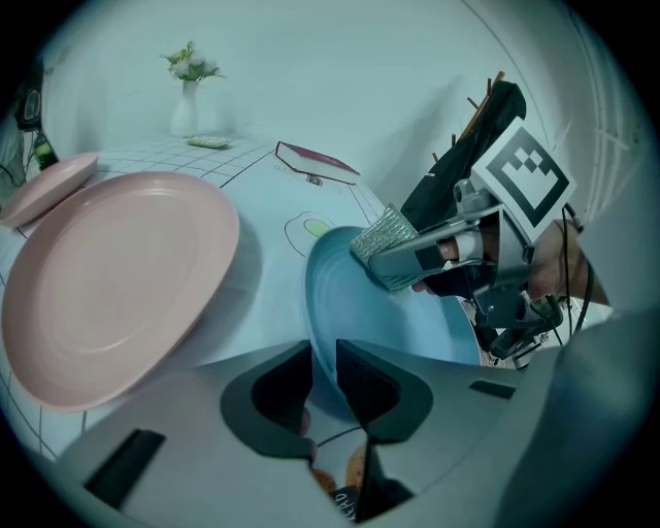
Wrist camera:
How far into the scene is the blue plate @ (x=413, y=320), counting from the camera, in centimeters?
About 17.3 cm.
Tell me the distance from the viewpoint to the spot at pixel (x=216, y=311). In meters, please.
About 0.099 m.
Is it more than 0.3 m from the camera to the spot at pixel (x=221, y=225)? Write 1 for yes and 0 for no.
0
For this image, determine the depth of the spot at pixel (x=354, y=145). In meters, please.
About 0.667 m.
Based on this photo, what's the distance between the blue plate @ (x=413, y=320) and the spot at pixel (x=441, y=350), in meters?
About 0.058 m.
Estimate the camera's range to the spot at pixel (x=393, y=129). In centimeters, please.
About 60.0 cm.
